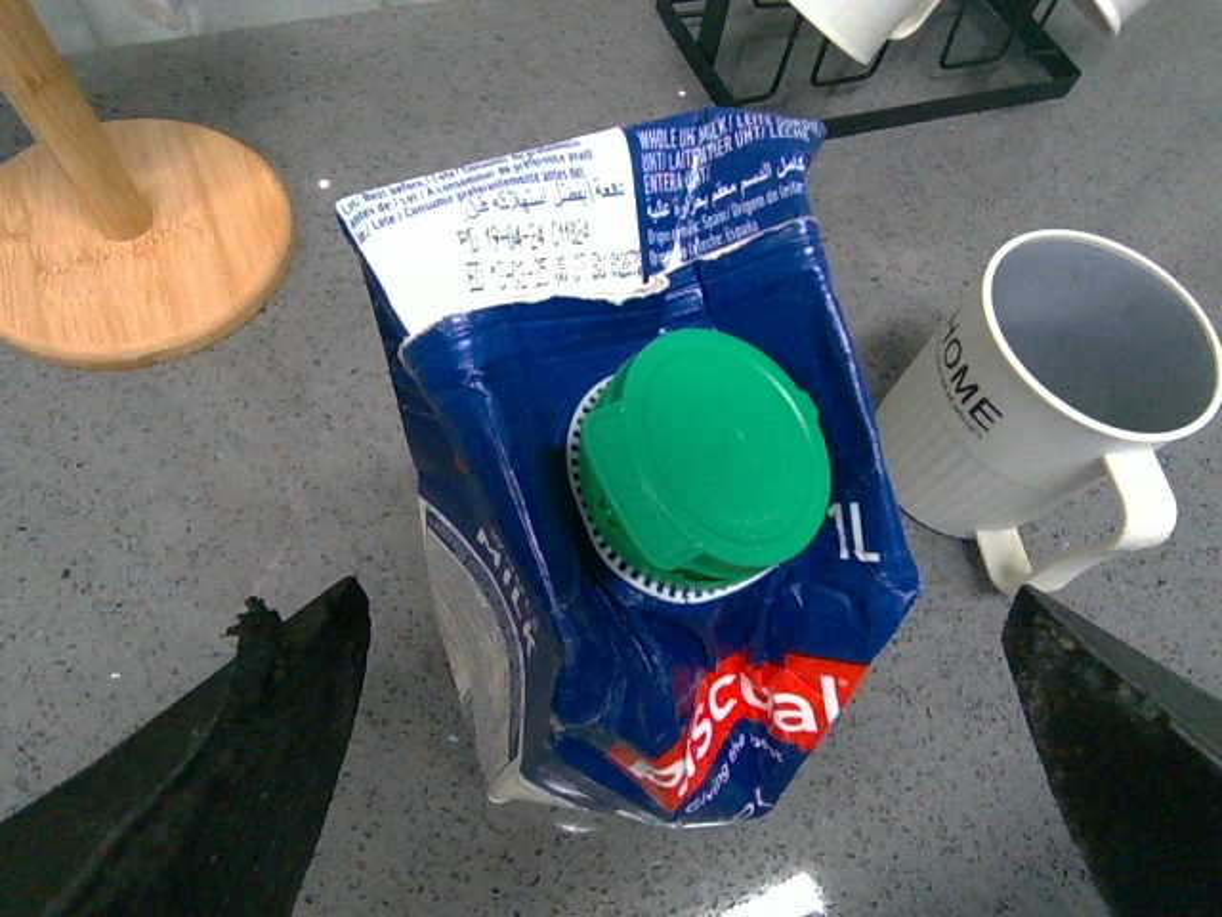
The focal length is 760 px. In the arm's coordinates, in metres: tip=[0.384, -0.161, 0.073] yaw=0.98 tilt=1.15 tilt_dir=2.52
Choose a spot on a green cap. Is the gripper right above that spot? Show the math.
Green cap: at (701, 457)
Going straight down, the gripper lands at: (677, 630)
Offset right in the picture ≈ -0.002 m
Offset up in the picture ≈ 0.010 m
Picture right, in the arm's axes = (cos(yaw), sin(yaw)) = (cos(0.98), sin(0.98)) = (0.557, 0.830)
Picture up, in the arm's axes = (-sin(yaw), cos(yaw)) = (-0.830, 0.557)
Move = offset right · picture right + offset up · picture up = -0.002 · (0.557, 0.830) + 0.010 · (-0.830, 0.557) = (-0.009, 0.004) m
New position = tip + move = (0.384, -0.161) + (-0.009, 0.004) = (0.375, -0.157) m
Length of the move = √((-0.009)² + 0.004²) = 0.010 m
Lined up (within 0.02 m)? 0.010 < 0.02, so yes
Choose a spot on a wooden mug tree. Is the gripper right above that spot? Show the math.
Wooden mug tree: at (146, 230)
Going straight down, the gripper lands at: (677, 630)
Offset right in the picture ≈ -0.199 m
Offset up in the picture ≈ 0.227 m
Picture right, in the arm's axes = (cos(yaw), sin(yaw)) = (cos(0.98), sin(0.98)) = (0.557, 0.830)
Picture up, in the arm's axes = (-sin(yaw), cos(yaw)) = (-0.830, 0.557)
Move = offset right · picture right + offset up · picture up = -0.199 · (0.557, 0.830) + 0.227 · (-0.830, 0.557) = (-0.299, -0.039) m
New position = tip + move = (0.384, -0.161) + (-0.299, -0.039) = (0.085, -0.200) m
Length of the move = √((-0.299)² + (-0.039)²) = 0.302 m
Lined up (within 0.02 m)? 0.302 ≥ 0.02, so no
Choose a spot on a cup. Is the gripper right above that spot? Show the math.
Cup: at (1110, 396)
Going straight down, the gripper lands at: (677, 630)
Offset right in the picture ≈ 0.185 m
Offset up in the picture ≈ 0.146 m
Picture right, in the arm's axes = (cos(yaw), sin(yaw)) = (cos(0.98), sin(0.98)) = (0.557, 0.830)
Picture up, in the arm's axes = (-sin(yaw), cos(yaw)) = (-0.830, 0.557)
Move = offset right · picture right + offset up · picture up = 0.185 · (0.557, 0.830) + 0.146 · (-0.830, 0.557) = (-0.018, 0.235) m
New position = tip + move = (0.384, -0.161) + (-0.018, 0.235) = (0.366, 0.074) m
Length of the move = √((-0.018)² + 0.235²) = 0.236 m
Lined up (within 0.02 m)? 0.236 ≥ 0.02, so no
